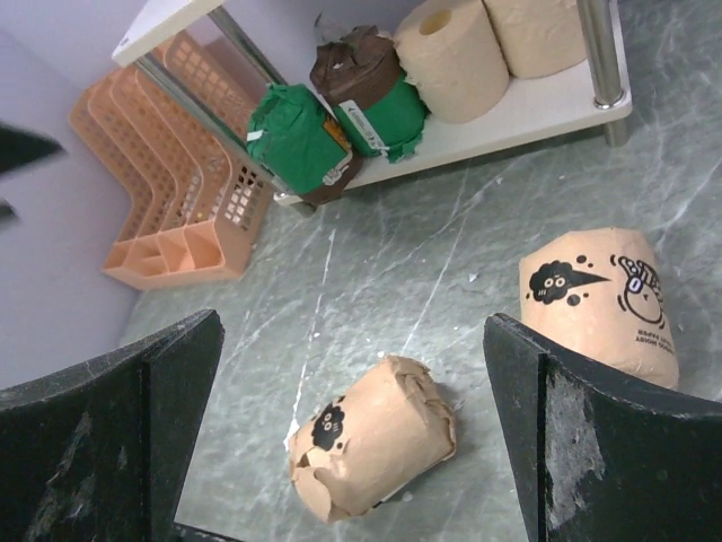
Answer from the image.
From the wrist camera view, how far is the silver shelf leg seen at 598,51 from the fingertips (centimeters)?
Around 40.3 centimeters.
